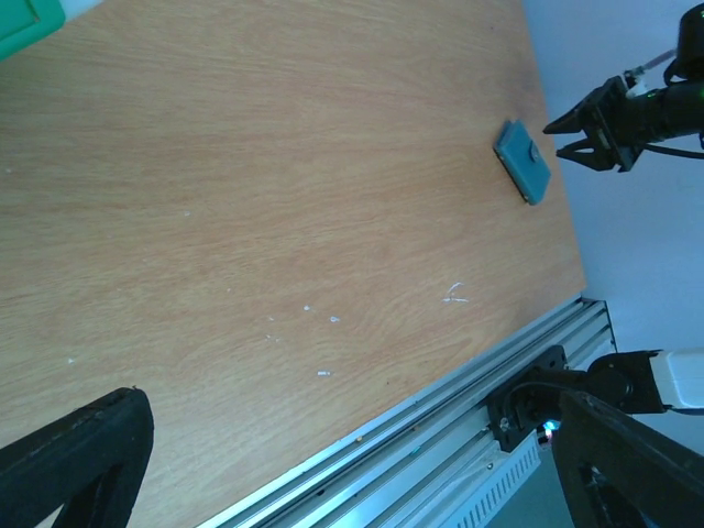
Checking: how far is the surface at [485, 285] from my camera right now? 526 mm
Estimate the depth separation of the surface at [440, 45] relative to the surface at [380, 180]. 108 mm
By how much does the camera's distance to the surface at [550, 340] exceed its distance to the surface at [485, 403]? 121 mm
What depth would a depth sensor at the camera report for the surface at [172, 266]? 286 mm
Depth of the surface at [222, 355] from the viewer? 300 mm
